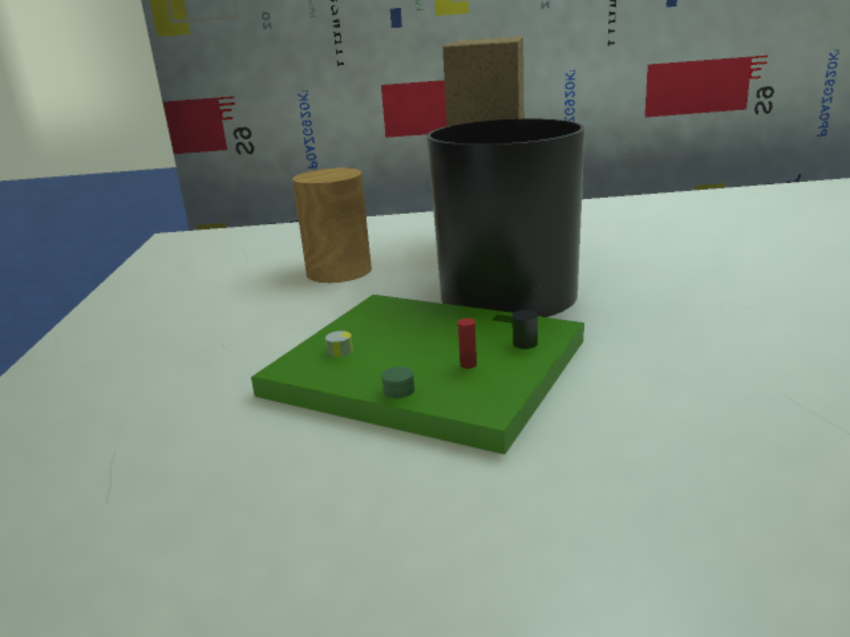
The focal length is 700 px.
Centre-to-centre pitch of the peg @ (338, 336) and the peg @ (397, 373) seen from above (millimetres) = 63
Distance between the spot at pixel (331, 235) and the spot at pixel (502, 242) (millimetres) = 160
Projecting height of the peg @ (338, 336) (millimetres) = 10
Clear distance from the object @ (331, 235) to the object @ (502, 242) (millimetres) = 75
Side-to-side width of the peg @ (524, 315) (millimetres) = 15
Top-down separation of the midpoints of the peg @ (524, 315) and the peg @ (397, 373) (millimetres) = 86
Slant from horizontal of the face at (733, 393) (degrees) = 0
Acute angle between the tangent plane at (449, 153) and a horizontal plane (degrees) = 89
